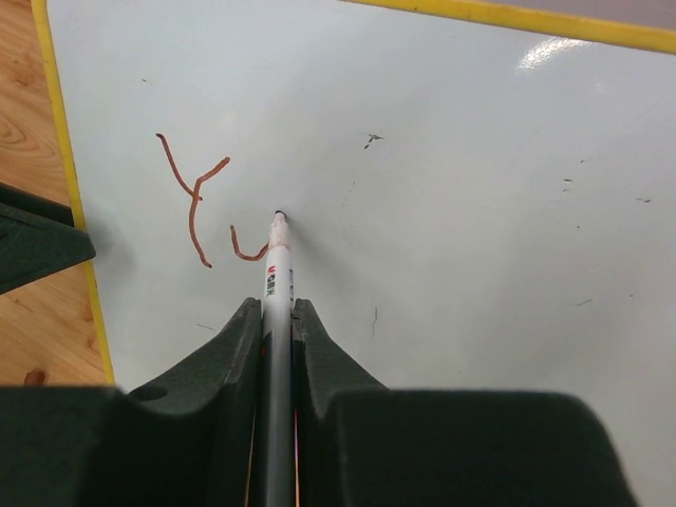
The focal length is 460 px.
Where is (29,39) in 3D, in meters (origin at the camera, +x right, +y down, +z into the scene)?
(-0.323, -0.224, 0.442)

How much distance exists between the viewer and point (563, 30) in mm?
143

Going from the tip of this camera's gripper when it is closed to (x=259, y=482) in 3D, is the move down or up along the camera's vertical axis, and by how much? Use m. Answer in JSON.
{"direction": "down", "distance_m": 0.027}

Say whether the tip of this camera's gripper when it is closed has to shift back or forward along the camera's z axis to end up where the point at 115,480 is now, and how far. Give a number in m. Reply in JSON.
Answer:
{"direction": "back", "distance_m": 0.112}

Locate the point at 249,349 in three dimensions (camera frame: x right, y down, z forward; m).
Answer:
(-0.020, 0.021, 0.100)

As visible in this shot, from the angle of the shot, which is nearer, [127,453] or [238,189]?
[127,453]

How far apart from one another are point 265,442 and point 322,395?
3.2cm

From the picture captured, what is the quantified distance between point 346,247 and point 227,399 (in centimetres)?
13.2

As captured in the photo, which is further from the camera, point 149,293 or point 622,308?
point 149,293

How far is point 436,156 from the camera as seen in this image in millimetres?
171

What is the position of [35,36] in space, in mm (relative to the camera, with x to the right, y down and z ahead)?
(-317, -228, 444)

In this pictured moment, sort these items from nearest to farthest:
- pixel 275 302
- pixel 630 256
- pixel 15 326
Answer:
pixel 275 302
pixel 630 256
pixel 15 326

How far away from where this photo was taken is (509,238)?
0.184m

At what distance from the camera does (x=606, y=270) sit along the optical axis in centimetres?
18.5

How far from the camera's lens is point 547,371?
220mm

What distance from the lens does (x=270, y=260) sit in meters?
0.162

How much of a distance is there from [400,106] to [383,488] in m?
0.150

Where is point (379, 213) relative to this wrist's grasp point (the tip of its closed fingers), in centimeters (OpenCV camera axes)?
(3.6, -3.5, 4.0)

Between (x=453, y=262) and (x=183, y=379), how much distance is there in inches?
5.48

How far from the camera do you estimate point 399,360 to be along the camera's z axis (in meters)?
0.234

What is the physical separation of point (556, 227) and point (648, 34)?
0.220 ft

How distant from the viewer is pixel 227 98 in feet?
0.562

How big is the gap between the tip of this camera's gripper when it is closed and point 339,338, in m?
0.090

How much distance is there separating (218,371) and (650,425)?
22.8cm

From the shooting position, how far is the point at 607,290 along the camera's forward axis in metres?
0.190

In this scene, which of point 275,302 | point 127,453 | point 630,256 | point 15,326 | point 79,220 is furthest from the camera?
point 15,326
